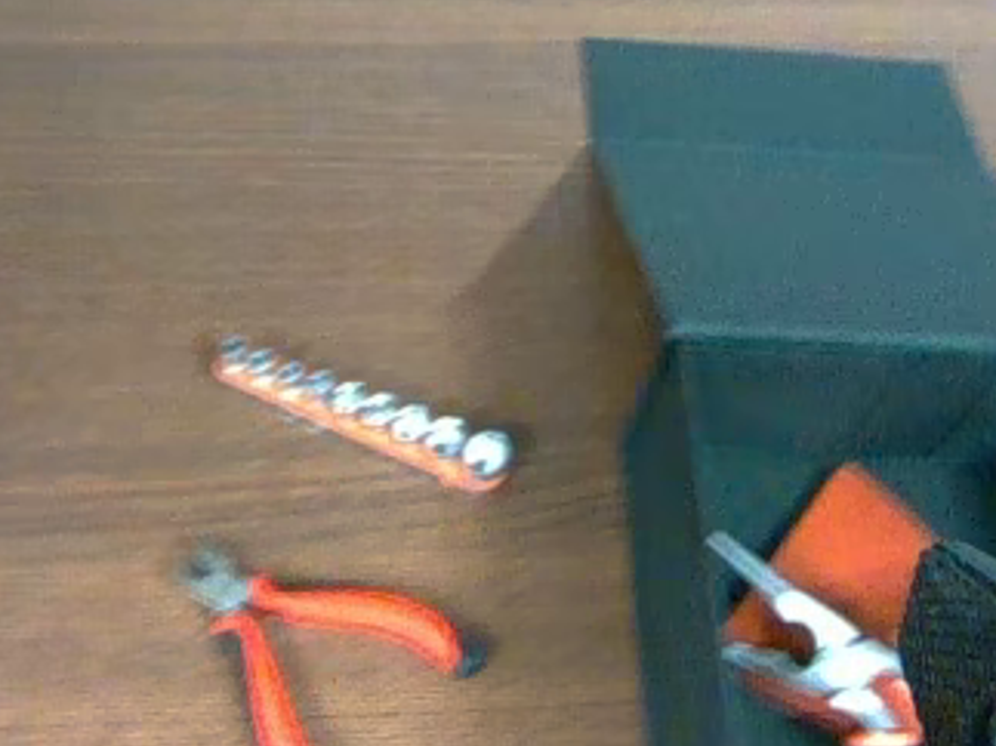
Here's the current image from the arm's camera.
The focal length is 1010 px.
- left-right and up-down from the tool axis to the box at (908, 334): 15.7 cm to the right; 10.1 cm down
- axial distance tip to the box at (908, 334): 21.8 cm
